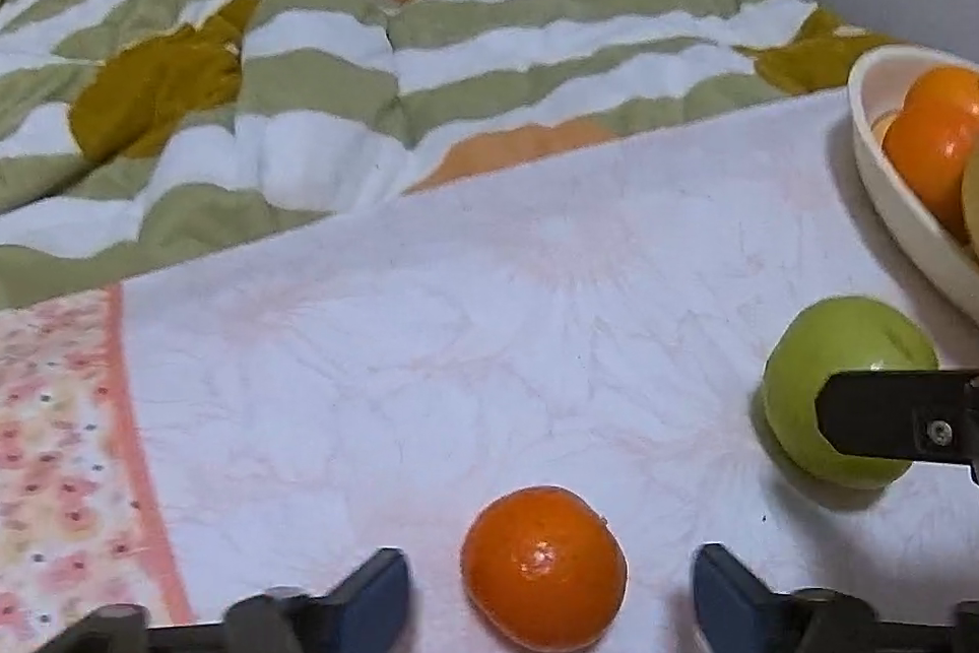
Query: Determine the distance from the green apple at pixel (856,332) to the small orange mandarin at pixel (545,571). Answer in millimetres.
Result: 101 mm
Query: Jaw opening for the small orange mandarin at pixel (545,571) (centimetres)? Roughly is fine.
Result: 4 cm
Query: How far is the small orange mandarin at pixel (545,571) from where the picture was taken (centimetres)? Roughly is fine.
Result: 15 cm
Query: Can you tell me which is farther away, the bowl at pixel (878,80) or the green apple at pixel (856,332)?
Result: the bowl
